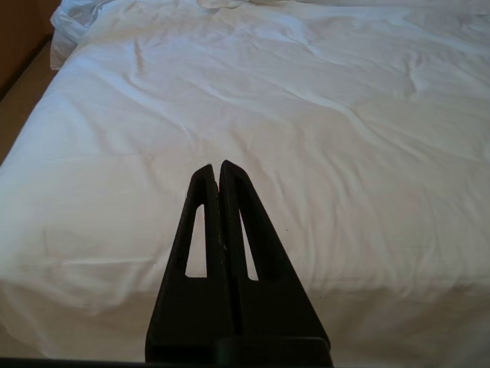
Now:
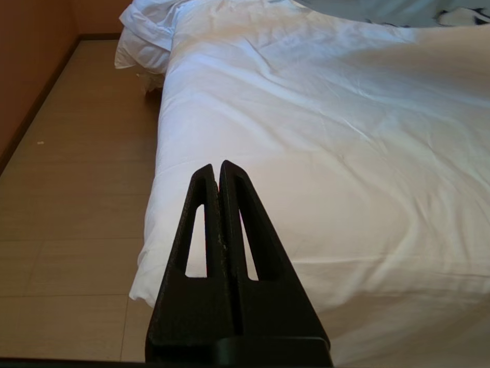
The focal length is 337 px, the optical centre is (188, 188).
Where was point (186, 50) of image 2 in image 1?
[76, 52]
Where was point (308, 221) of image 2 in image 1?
[91, 223]
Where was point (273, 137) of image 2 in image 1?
[97, 140]
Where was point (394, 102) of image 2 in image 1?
[241, 103]
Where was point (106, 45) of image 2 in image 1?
hidden
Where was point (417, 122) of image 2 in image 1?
[250, 123]
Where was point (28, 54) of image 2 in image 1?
out of view
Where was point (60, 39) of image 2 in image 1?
[20, 40]
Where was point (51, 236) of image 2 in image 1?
out of view
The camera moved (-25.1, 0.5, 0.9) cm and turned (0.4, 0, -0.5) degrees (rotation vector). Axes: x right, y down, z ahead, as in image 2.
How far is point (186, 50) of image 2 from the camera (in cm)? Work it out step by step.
Same point in image 1: (76, 52)
Lens distortion: small
Without the rotation = (76, 52) rotated by (-0.4, 0, 0.5) degrees = (77, 54)
Shift in x = 77 - 186 = -109 px
Pixels from centre = 77 - 188 = -111 px
Depth = (focal length * move right - pixels from centre * move ahead) / shift = (337 * (-25.1) - (-111) * 0.9) / (-109) = (-8458.7 - (-99.9)) / (-109) = -8358.8 / (-109) = 76.7 cm
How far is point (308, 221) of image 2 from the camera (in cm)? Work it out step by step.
Same point in image 1: (91, 223)
Lens distortion: small
Without the rotation = (91, 223) rotated by (-0.4, 0, 0.5) degrees = (91, 225)
Shift in x = 91 - 308 = -217 px
Pixels from centre = 91 - 188 = -97 px
Depth = (focal length * move right - pixels from centre * move ahead) / shift = (337 * (-25.1) - (-97) * 0.9) / (-217) = (-8458.7 - (-87.3)) / (-217) = -8371.4 / (-217) = 38.6 cm
